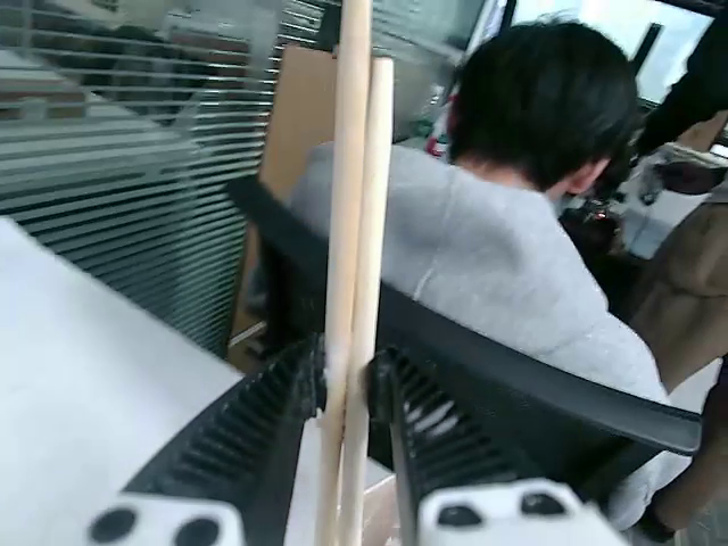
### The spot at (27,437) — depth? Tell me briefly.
Roughly 40.9 centimeters.

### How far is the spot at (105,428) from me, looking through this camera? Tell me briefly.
About 43.9 centimeters.

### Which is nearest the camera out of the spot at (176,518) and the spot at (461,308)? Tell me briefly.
The spot at (176,518), I think.

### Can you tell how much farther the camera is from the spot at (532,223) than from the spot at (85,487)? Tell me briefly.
Roughly 7.1 centimeters.

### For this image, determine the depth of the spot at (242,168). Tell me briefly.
Around 108.2 centimeters.

